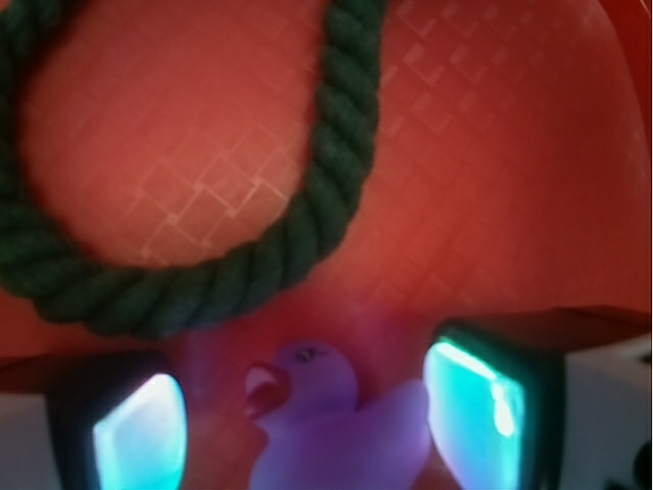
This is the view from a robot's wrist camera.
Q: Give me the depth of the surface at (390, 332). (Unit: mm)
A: 74 millimeters
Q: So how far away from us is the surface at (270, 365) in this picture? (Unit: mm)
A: 67 millimeters
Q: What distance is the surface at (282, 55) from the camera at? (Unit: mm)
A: 69 millimeters
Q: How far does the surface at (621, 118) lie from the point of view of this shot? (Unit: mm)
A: 87 millimeters
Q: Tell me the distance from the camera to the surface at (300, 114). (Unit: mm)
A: 70 millimeters
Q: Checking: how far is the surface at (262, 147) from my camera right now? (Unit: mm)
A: 68 millimeters
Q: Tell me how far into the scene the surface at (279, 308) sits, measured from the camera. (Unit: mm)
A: 69 millimeters
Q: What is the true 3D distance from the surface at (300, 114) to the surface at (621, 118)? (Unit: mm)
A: 95 millimeters
